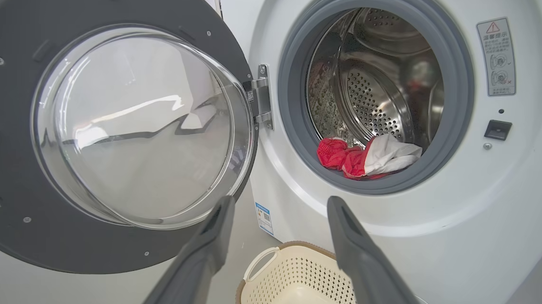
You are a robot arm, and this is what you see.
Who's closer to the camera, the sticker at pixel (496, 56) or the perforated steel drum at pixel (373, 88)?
It's the sticker.
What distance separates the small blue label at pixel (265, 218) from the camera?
It's about 0.727 m away.
